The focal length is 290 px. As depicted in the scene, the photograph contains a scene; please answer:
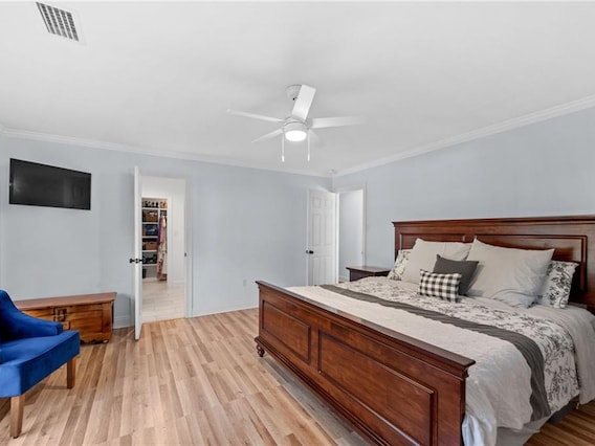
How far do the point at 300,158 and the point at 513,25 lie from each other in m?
3.26

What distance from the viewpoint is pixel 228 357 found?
305 cm

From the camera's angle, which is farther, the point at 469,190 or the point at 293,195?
the point at 293,195

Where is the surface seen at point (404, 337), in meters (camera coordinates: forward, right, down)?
(1.53, 0.56, 0.60)

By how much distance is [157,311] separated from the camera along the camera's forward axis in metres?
4.71

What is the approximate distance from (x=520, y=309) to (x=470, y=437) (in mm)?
1560

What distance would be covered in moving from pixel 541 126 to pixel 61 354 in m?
4.74

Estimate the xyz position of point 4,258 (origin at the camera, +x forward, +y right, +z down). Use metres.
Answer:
(3.36, -3.42, 0.41)

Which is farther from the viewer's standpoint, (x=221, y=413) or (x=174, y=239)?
(x=174, y=239)

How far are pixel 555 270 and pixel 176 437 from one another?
329 centimetres

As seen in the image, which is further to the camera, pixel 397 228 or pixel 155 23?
pixel 397 228

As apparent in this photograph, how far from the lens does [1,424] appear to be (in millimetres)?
1963

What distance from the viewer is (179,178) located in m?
4.42

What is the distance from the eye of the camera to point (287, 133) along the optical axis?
7.80 ft

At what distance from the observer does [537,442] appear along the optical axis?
1.88m

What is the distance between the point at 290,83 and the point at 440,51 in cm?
104

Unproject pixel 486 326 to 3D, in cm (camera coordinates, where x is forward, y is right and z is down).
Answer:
(197, 126, 69)

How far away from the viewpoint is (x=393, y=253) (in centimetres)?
446

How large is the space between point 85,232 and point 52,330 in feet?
5.76

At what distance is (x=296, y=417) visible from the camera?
82.4 inches

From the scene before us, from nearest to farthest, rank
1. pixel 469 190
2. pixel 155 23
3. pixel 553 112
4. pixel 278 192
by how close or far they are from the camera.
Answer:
pixel 155 23
pixel 553 112
pixel 469 190
pixel 278 192

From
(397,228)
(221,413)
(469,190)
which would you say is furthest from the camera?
(397,228)

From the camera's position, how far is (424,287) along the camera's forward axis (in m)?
2.85
